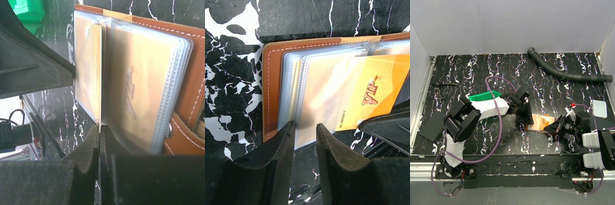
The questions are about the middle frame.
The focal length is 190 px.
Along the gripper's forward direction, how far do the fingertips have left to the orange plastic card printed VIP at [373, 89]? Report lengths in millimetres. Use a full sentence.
Along where the gripper points, the separation between its tips and the orange plastic card printed VIP at [373, 89] is 29 mm.
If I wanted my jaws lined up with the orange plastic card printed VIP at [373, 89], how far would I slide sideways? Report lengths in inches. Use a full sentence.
With respect to the gripper tips, the lateral displacement of the orange plastic card printed VIP at [373, 89] is 2.3 in to the right.
